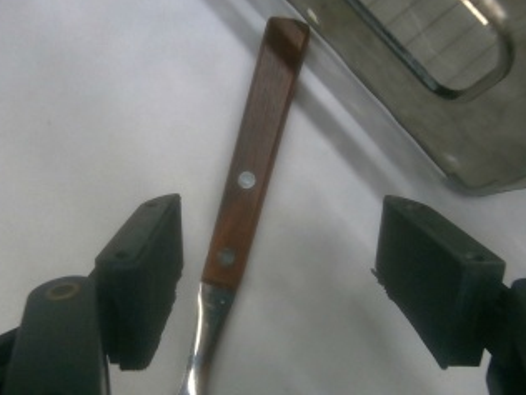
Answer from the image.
Would a ruler show the handle as wider than 3 centimeters?
(A) Yes
(B) No
=> (B) No
Please, the length of the handle?
(A) 9.8 centimeters
(B) 21.3 centimeters
(C) 4.6 centimeters
(D) 2.1 centimeters
=> (A) 9.8 centimeters
